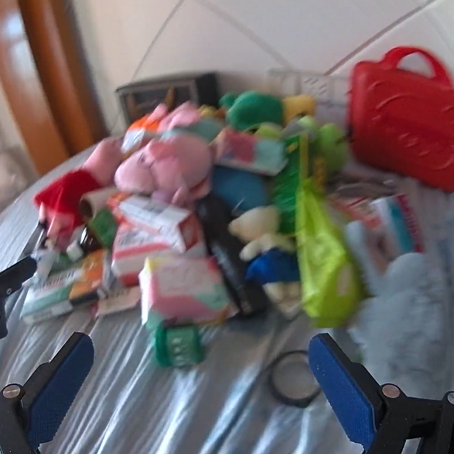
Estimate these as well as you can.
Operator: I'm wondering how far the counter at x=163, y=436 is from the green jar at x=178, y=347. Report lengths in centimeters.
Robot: 9.2
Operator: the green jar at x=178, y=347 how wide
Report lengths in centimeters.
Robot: 4.9
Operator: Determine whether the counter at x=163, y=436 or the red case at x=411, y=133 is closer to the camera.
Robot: counter
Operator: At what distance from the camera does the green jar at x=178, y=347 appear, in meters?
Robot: 0.240
